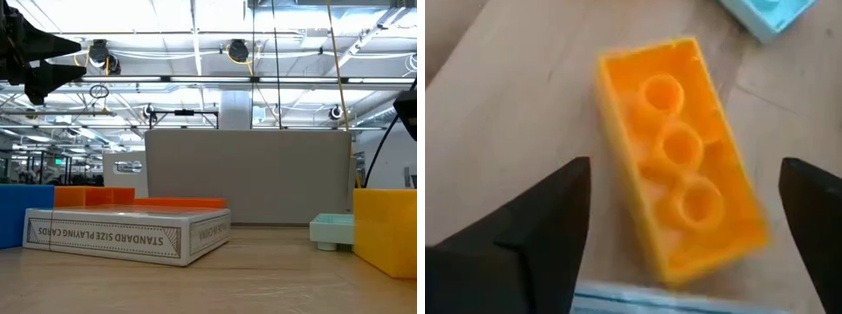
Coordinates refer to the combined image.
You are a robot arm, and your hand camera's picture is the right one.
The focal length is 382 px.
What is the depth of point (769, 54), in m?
0.148
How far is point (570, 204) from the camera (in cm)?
8.5
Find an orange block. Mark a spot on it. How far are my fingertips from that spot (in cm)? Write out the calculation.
Where the fingertips would meet: pixel (689, 173), depth ≈ 10.9 cm
Orange block: pixel (679, 171), depth ≈ 10.5 cm
Forward = object depth - fingertip depth = 10.5 - 10.9 = -0.4 cm
Right of the fingertips ≈ -0.3 cm
Down from the fingertips ≈ -0.1 cm
Straight-line distance = √(forward² + right² + down²) = √((-0.4)² + (-0.3)² + (-0.1)²) = 0.5 cm
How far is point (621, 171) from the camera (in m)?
0.119
